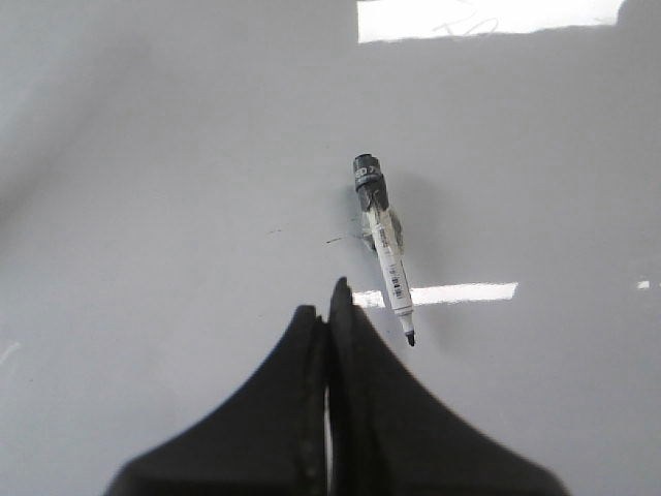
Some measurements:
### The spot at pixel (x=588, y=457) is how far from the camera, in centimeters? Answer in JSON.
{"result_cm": 34.4}

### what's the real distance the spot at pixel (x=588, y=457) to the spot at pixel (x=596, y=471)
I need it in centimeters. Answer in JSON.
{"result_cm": 1.0}

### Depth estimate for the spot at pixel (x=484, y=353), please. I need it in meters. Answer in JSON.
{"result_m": 0.360}

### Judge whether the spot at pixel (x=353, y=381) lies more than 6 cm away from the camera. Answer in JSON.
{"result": true}

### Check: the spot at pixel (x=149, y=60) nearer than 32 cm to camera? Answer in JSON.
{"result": false}

